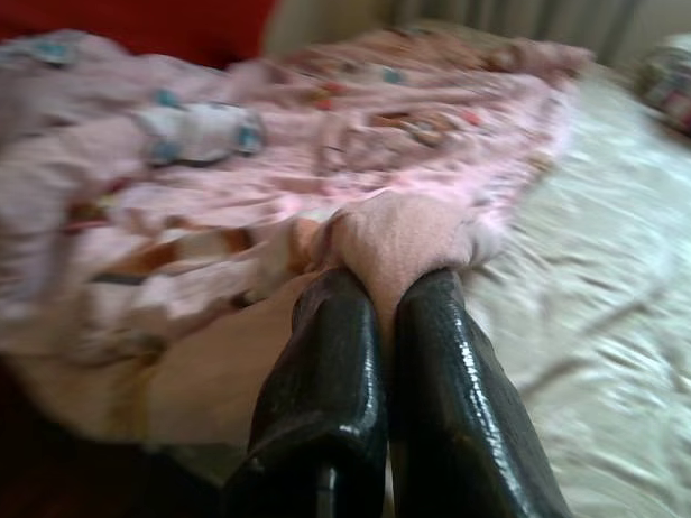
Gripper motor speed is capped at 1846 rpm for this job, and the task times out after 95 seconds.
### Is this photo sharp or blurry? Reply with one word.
Blurry

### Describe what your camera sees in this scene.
Two shiny black gripper fingers reach in from the bottom and pinch a fold of soft pink fabric. The fabric is part of a rumpled, patterned pink cloth spread over a pale, cream-coloured surface that looks like a bed. Something bright red is visible in the upper left corner.

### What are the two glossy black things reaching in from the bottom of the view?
Your gripper fingers

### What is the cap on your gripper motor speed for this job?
My gripper motor speed is capped at 1846 rpm.

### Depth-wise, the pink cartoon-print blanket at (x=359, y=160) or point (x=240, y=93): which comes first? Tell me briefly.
The pink cartoon-print blanket at (x=359, y=160) is closer.

